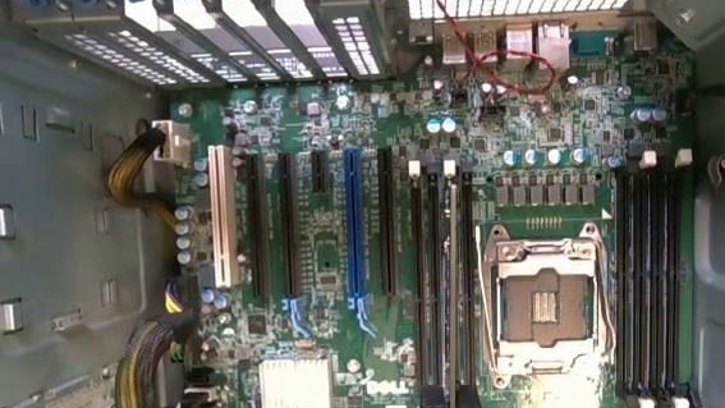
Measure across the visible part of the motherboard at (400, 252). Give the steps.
Physical size ≈ 31.7 cm
Opposite edges: (178, 252), (691, 252)
Size in pixels = 691 - 178 = 513 px
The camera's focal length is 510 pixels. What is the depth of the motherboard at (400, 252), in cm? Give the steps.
Depth = focal length · physical size / size in pixels = 510 · 31.7 / 513 = 31.5 cm
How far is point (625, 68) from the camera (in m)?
0.300
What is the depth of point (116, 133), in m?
0.275
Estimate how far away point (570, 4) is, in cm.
25.4
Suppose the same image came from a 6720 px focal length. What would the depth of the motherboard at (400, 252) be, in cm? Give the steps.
Depth = focal length · physical size / size in pixels = 6720 · 31.7 / 513 = 415.3 cm
